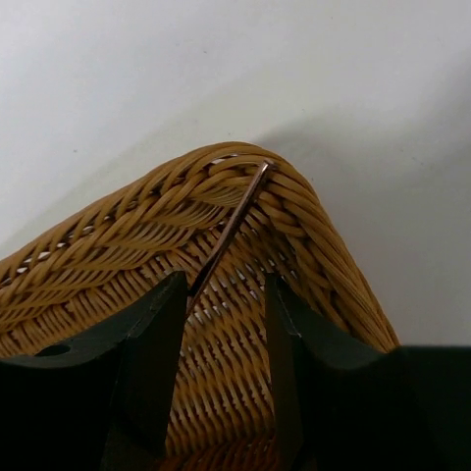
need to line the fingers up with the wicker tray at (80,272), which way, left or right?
left
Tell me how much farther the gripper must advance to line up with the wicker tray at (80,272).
~0.029 meters
